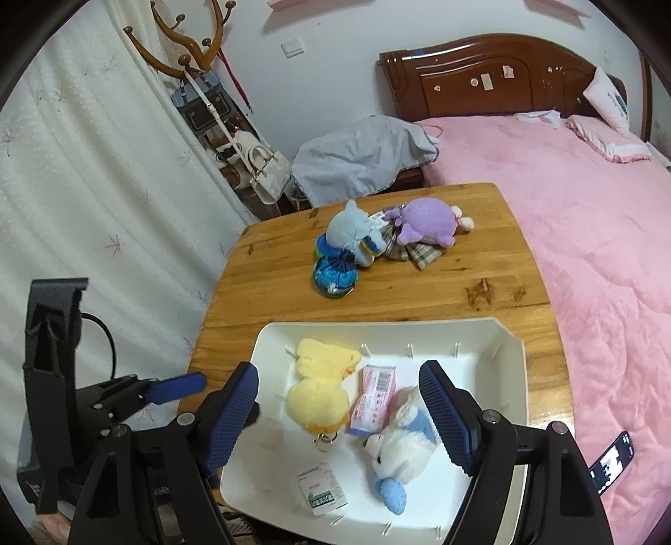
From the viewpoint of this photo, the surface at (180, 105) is 56.3 centimetres away.
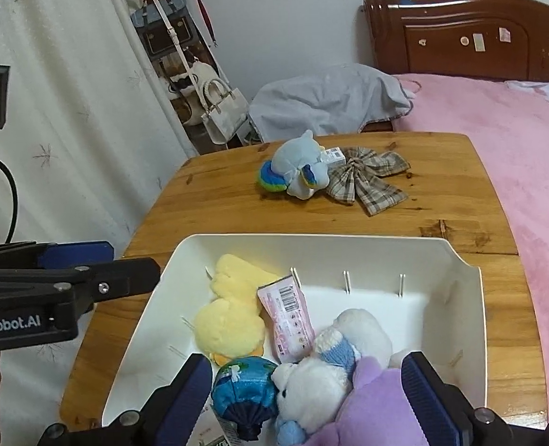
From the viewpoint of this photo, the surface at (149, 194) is 69.4 centimetres away.
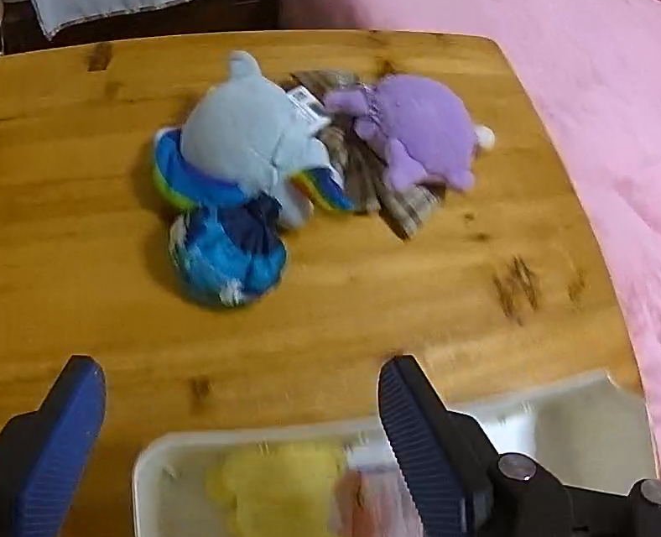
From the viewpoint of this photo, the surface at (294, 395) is 31.6 centimetres away.
